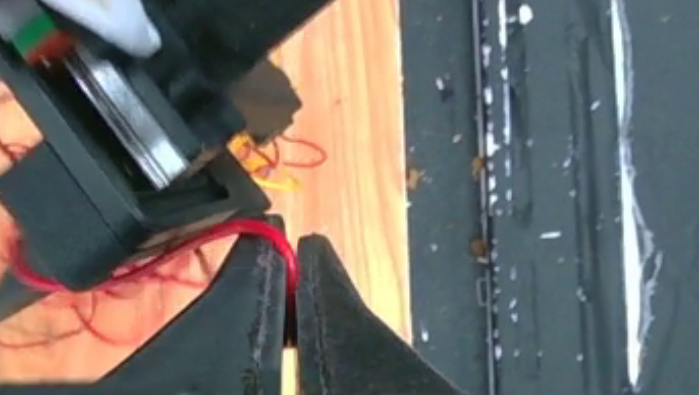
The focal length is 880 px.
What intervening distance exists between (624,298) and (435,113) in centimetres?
12.3

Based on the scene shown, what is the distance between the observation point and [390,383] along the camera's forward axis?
0.083 metres

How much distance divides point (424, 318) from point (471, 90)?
4.41 inches

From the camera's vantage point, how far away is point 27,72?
12.4cm

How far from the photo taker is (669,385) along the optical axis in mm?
416

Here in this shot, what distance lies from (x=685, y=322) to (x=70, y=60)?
0.359 metres

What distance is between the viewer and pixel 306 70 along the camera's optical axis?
1.369 ft

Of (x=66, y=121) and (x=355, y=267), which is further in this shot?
(x=355, y=267)

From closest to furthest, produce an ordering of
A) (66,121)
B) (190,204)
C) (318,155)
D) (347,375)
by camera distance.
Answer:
1. (347,375)
2. (66,121)
3. (190,204)
4. (318,155)

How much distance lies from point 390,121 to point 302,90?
44 millimetres

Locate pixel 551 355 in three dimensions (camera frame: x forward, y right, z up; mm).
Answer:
(423, 93, -73)

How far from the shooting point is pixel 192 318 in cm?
10.1

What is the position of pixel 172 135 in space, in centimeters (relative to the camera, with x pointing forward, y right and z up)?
(13.1, -2.7, 0.9)

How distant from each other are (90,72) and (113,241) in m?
0.026

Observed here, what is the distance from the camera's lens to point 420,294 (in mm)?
432

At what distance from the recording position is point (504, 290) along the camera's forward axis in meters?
0.421

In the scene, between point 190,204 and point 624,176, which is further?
point 624,176

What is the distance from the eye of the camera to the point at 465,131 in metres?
0.429

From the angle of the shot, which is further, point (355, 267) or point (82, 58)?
point (355, 267)

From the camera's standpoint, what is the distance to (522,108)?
1.382 ft

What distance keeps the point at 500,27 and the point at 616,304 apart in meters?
0.141

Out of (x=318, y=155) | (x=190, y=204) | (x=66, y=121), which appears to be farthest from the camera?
(x=318, y=155)

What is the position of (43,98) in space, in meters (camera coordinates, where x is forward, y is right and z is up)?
(0.124, -0.044, 0.014)
